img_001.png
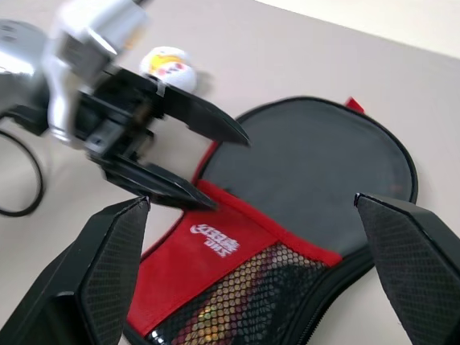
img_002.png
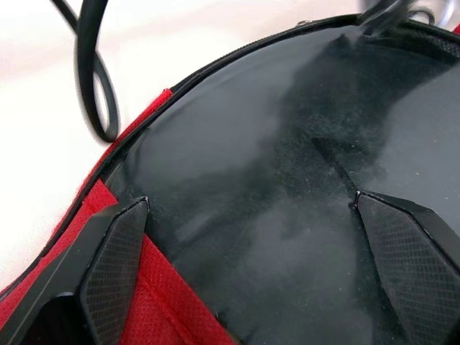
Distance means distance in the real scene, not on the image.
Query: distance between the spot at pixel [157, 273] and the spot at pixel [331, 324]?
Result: 5.0 centimetres
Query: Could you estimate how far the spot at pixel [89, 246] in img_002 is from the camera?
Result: 6.8 centimetres
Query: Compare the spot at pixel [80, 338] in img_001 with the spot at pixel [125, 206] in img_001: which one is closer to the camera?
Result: the spot at pixel [80, 338] in img_001
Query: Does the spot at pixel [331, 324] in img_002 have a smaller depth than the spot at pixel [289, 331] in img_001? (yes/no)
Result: yes
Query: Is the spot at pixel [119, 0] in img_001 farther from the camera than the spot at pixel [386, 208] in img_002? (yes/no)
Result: yes
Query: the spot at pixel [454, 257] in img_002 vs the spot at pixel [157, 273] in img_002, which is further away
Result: the spot at pixel [157, 273] in img_002
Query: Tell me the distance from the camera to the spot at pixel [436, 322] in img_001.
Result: 6.7 centimetres
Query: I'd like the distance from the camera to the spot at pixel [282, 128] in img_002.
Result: 12.1 centimetres
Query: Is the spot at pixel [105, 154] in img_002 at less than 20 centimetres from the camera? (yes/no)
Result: yes
